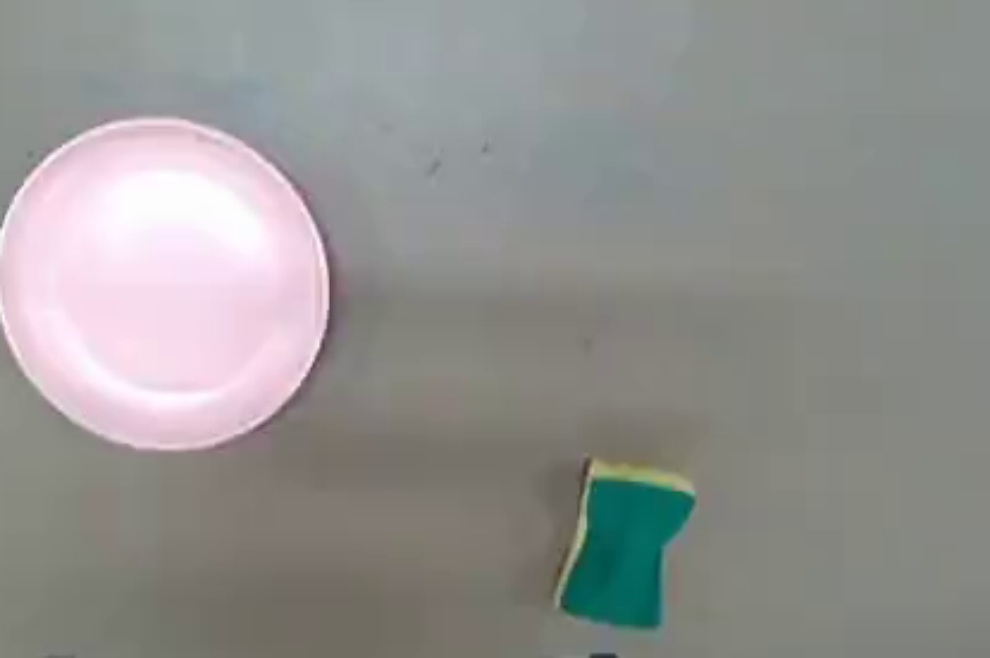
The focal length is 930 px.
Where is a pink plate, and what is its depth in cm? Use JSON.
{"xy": [163, 282], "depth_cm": 57.0}
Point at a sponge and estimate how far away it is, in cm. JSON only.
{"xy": [626, 549], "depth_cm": 59.1}
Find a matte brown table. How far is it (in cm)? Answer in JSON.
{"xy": [697, 94], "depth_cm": 54.7}
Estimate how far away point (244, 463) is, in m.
0.604
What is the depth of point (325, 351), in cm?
58.6
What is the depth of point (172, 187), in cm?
55.7
